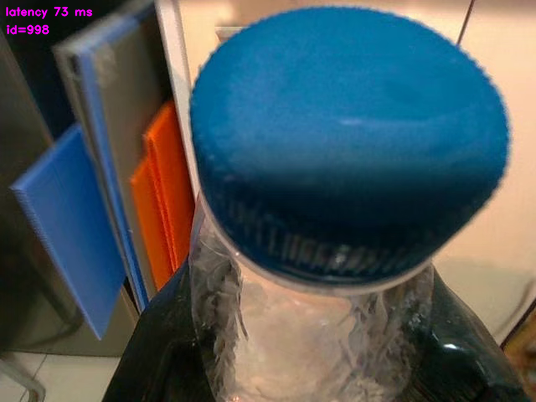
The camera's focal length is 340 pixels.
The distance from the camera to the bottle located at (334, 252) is 7.4 centimeters.
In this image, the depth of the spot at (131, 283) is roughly 47.4 centimeters.
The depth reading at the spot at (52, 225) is 34.7 centimeters.
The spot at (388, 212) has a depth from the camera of 7.5 centimeters.
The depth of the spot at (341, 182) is 7.5 centimeters.
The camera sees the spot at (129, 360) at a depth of 6.0 centimeters.
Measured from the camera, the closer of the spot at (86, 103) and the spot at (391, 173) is the spot at (391, 173).
